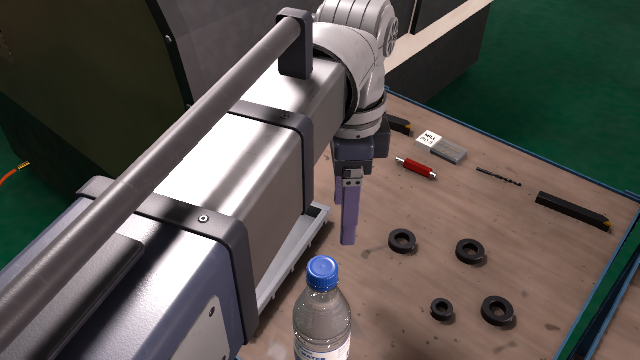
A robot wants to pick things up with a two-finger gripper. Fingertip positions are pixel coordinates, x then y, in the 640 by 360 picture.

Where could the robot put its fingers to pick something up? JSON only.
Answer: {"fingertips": [[422, 306], [459, 318]]}

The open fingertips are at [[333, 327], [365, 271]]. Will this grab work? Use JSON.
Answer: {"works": false, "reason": "slips"}

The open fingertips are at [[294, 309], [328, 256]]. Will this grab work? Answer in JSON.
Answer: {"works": true}

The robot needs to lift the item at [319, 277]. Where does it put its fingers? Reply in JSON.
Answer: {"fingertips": [[296, 285], [348, 286]]}

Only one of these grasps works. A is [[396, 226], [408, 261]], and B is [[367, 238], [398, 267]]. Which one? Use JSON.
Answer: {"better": "A", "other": "misses"}

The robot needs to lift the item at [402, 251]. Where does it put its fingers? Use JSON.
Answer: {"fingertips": [[381, 239], [421, 246]]}

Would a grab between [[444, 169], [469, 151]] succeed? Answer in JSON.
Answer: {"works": false, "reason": "slips"}

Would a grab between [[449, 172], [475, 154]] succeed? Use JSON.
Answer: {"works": false, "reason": "slips"}

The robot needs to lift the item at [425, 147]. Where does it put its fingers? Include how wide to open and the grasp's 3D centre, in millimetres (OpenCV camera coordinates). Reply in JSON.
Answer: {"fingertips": [[432, 158], [450, 139]], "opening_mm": 73, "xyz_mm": [229, -59, 988]}

